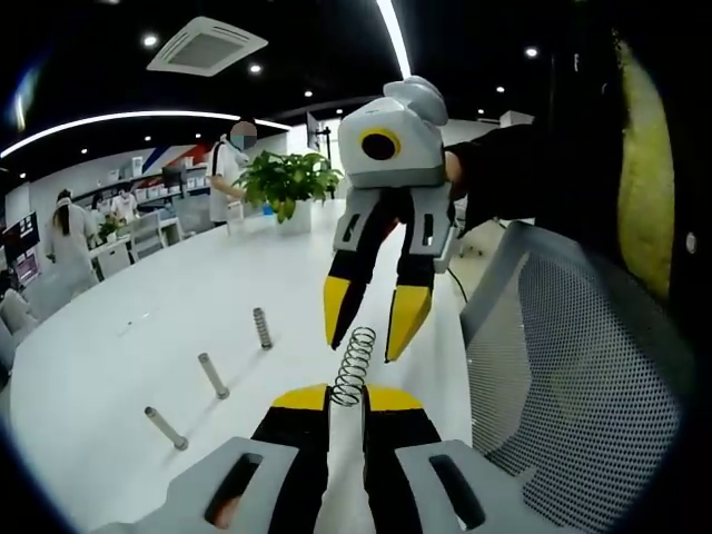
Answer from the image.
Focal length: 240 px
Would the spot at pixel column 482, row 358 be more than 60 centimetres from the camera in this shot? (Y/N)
N
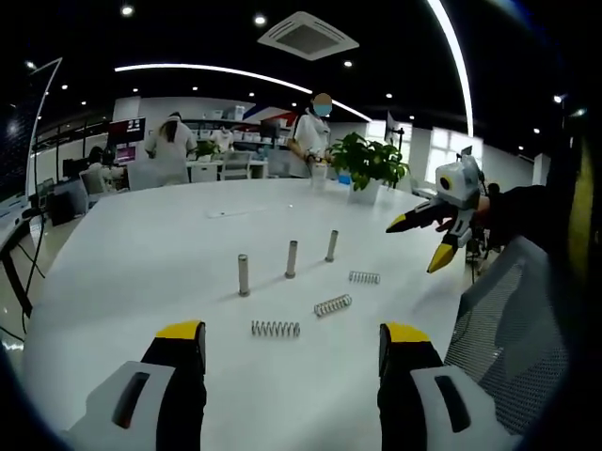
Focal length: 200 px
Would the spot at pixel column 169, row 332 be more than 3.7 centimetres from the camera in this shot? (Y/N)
Y
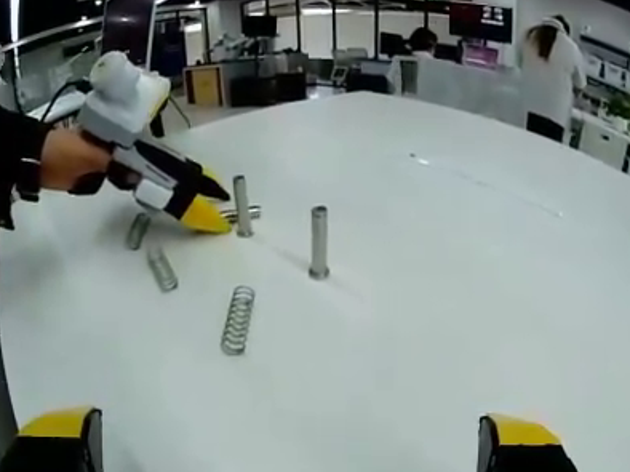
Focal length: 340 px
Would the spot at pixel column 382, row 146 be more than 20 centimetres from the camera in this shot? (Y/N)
Y
